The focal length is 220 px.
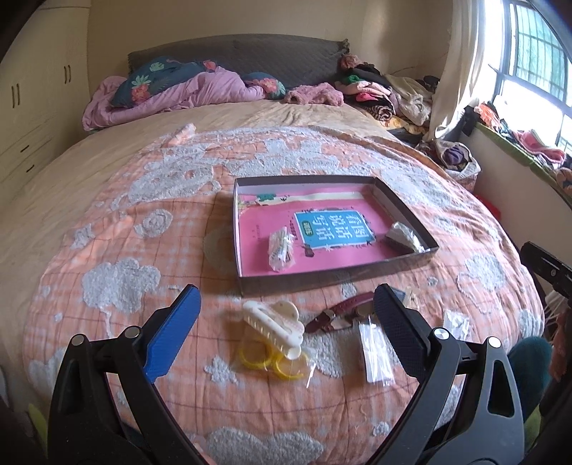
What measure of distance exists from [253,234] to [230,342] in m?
0.169

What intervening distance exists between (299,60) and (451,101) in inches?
53.59

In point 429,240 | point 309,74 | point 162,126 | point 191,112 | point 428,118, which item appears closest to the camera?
point 429,240

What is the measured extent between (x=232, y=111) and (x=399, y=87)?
4.680 ft

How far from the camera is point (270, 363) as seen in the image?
0.625 ft

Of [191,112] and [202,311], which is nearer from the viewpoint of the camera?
[202,311]

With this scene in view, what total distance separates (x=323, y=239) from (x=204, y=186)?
262mm

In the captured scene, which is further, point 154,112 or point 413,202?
point 154,112

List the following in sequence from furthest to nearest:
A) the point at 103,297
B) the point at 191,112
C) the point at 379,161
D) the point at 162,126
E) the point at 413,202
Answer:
the point at 191,112, the point at 162,126, the point at 379,161, the point at 413,202, the point at 103,297

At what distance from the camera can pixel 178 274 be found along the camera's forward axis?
0.868ft

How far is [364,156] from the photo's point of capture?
2.093 feet

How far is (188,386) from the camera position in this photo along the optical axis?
0.167 m

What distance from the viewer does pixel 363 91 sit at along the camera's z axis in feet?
4.536

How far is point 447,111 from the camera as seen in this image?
1208 mm

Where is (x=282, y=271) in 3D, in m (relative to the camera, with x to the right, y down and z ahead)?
(-0.005, 0.056, 0.285)

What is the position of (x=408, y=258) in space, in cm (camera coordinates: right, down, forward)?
(17.2, 4.3, 27.4)

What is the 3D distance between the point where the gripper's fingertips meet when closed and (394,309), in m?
0.067

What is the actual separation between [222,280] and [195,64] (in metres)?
1.700

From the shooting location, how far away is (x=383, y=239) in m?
0.347

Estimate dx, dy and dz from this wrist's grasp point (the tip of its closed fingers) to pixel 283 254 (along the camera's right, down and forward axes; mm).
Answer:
(-3, -2, 143)

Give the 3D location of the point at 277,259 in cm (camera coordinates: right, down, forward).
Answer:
(-1.0, 3.9, 27.0)

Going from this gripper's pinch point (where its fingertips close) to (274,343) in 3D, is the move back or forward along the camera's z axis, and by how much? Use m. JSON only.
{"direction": "forward", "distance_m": 0.065}

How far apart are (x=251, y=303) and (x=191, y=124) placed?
2.365 feet

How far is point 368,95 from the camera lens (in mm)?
1387

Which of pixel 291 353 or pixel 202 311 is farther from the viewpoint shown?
pixel 202 311

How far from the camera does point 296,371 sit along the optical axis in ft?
0.609

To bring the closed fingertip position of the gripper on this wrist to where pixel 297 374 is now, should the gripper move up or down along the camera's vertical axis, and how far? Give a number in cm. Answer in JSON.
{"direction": "down", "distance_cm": 11.1}
